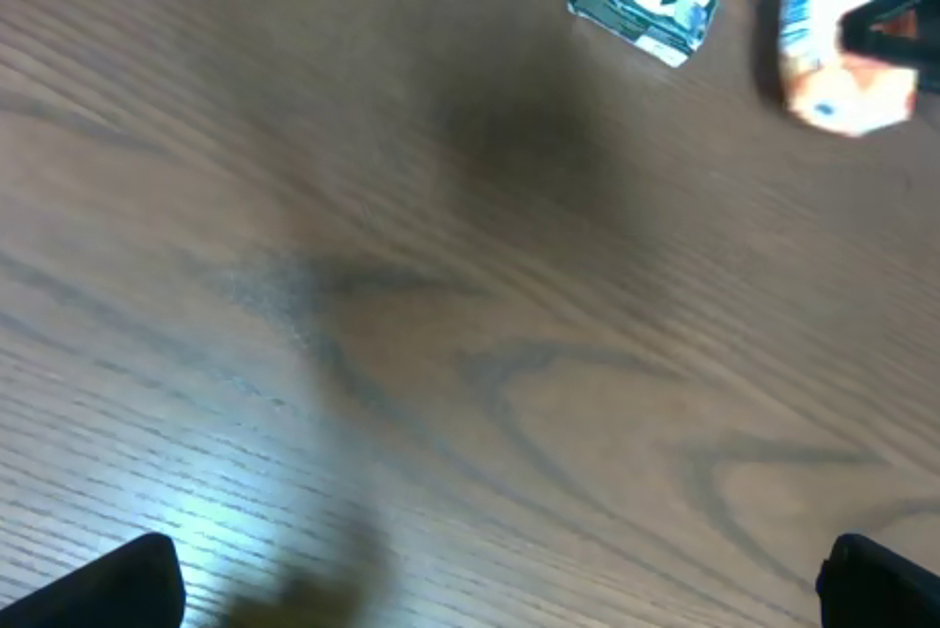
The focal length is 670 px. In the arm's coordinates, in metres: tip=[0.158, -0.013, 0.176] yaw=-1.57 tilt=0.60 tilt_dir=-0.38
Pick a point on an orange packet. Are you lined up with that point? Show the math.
Orange packet: at (840, 64)
Where the gripper would land, going straight down: (380, 462)
Gap right in the picture ≈ 0.187 m
Gap up in the picture ≈ 0.171 m
Picture right, in the arm's axes = (cos(yaw), sin(yaw)) = (cos(-1.57), sin(-1.57)) = (0.001, -1.000)
Picture up, in the arm's axes = (-sin(yaw), cos(yaw)) = (1.000, 0.001)
Move = gap right × picture right + gap up × picture up = 0.187 × (0.001, -1.000) + 0.171 × (1.000, 0.001) = (0.171, -0.187) m
Target = tip + move = (0.158, -0.013) + (0.171, -0.187) = (0.329, -0.200) m
Distance to move = √(0.171² + (-0.187)²) = 0.253 m
Lined up (within 0.02 m)? 0.253 ≥ 0.02, so no
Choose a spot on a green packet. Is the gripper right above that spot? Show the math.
Green packet: at (648, 9)
Where the gripper would land, going straight down: (380, 462)
Gap right in the picture ≈ 0.109 m
Gap up in the picture ≈ 0.198 m
Picture right, in the arm's axes = (cos(yaw), sin(yaw)) = (cos(-1.57), sin(-1.57)) = (0.001, -1.000)
Picture up, in the arm's axes = (-sin(yaw), cos(yaw)) = (1.000, 0.001)
Move = gap right × picture right + gap up × picture up = 0.109 × (0.001, -1.000) + 0.198 × (1.000, 0.001) = (0.198, -0.109) m
Target = tip + move = (0.158, -0.013) + (0.198, -0.109) = (0.356, -0.122) m
Distance to move = √(0.198² + (-0.109)²) = 0.226 m
Lined up (within 0.02 m)? 0.226 ≥ 0.02, so no
